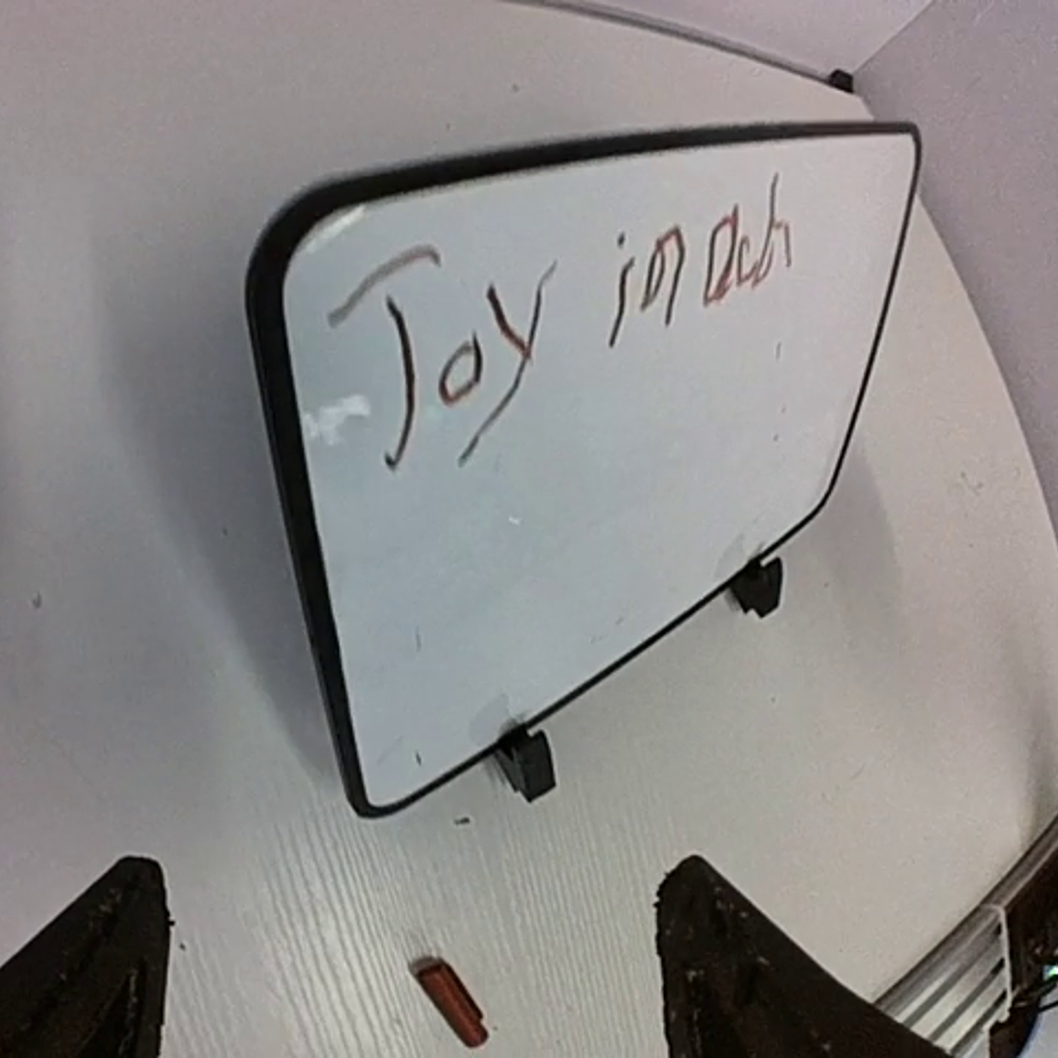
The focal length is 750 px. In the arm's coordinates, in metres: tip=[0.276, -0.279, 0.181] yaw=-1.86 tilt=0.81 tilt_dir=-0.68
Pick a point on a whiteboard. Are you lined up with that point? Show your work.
Whiteboard: pixel (563, 373)
Where the gripper would land if lowered straight down: (236, 789)
Error right in the picture ≈ 0.054 m
Error up in the picture ≈ 0.107 m
Picture right, in the arm's axes = (cos(yaw), sin(yaw)) = (cos(-1.86), sin(-1.86)) = (-0.285, -0.958)
Picture up, in the arm's axes = (-sin(yaw), cos(yaw)) = (0.958, -0.285)
Move = error right · picture right + error up · picture up = 0.054 · (-0.285, -0.958) + 0.107 · (0.958, -0.285) = (0.087, -0.082) m
Target = tip + move = (0.276, -0.279) + (0.087, -0.082) = (0.363, -0.361) m
Length of the move = √(0.087² + (-0.082)²) = 0.120 m
Lined up (within 0.02 m)? 0.120 ≥ 0.02, so no
